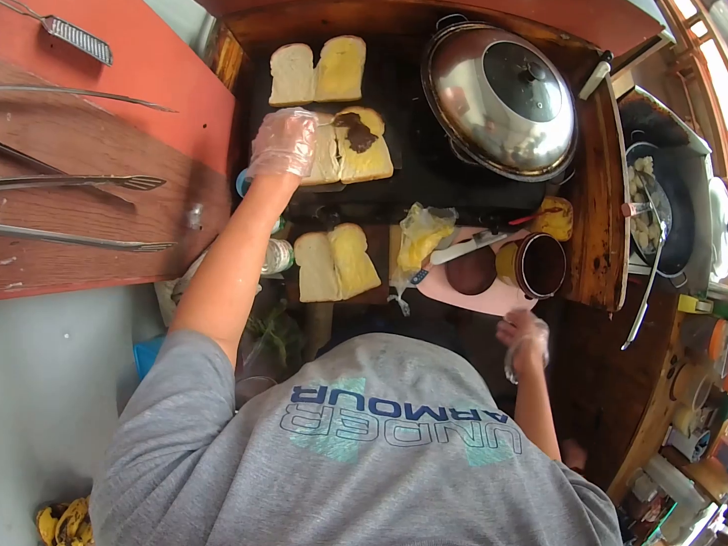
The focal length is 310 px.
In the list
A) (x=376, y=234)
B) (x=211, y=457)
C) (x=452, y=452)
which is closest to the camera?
(x=211, y=457)

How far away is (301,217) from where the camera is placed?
27.73 inches

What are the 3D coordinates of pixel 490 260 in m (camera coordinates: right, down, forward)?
(0.291, -0.030, 0.667)

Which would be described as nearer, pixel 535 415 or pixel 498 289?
pixel 535 415

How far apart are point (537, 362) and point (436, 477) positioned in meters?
0.362

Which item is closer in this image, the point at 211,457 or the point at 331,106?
the point at 211,457

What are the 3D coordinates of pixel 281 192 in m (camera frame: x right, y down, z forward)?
(-0.106, -0.104, 0.378)

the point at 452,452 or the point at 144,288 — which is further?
the point at 144,288

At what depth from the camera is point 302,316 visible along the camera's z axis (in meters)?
1.160

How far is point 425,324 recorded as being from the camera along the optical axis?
1392 millimetres

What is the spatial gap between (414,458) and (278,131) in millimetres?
404

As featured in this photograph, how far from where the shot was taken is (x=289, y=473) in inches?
7.44

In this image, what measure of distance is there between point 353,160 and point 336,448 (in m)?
0.454

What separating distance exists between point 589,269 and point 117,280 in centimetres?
83.4

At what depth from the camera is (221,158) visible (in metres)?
0.548

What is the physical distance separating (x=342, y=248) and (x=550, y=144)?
1.586 ft

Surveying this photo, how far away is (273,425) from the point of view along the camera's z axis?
0.230m

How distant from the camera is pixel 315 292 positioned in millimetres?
682

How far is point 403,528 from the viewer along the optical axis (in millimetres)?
150

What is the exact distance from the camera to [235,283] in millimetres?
359

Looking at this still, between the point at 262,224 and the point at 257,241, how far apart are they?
22 millimetres

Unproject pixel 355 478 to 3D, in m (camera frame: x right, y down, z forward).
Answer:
(-0.004, 0.151, 0.188)

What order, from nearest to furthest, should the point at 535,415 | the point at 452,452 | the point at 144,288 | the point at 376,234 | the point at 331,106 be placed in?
the point at 452,452 < the point at 535,415 < the point at 144,288 < the point at 331,106 < the point at 376,234
